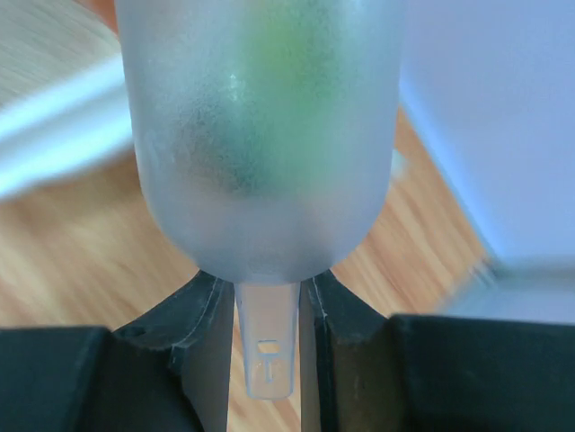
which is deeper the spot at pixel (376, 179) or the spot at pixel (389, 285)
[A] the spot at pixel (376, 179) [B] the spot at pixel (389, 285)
[B]
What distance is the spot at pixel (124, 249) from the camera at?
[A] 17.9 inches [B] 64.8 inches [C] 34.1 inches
[A]
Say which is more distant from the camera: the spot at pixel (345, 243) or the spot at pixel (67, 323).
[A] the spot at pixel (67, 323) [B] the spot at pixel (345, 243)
[A]
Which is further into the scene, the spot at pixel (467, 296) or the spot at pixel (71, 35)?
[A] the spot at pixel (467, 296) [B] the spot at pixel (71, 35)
[A]
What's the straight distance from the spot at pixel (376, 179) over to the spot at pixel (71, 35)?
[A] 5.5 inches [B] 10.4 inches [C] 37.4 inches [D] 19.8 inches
[D]
